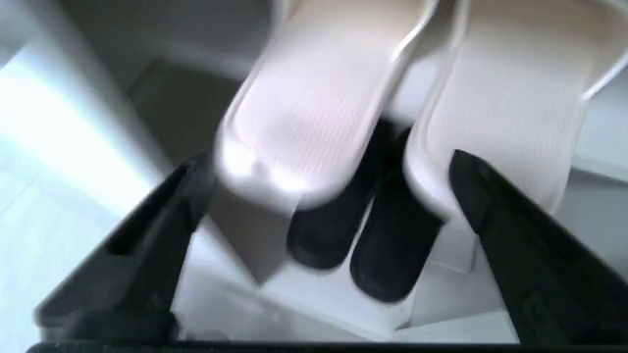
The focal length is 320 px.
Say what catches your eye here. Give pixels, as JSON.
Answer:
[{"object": "white slippers", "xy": [314, 108]}]

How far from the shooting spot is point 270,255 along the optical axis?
2.102 ft
